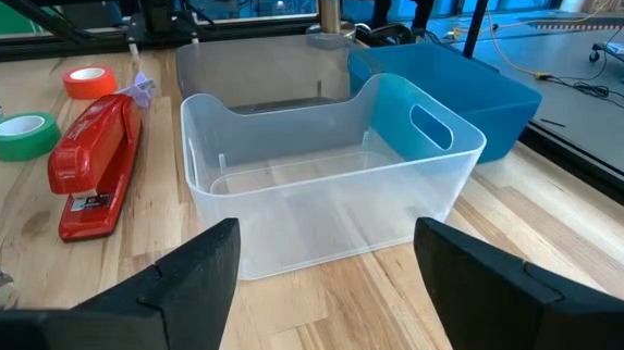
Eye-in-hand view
Distance between end-effector fingertips and the stapler @ column 93, row 154? Report lengths in cm. Leave out the unit.
23.7

Would moving the gripper 10 centimetres in its pointing direction leave it still before the green tape roll?
Yep.

Which direction and how far sideways to align the fingertips with the green tape roll? Report lengths in cm. Leave out the unit. Use signs: + is left.
+28.4

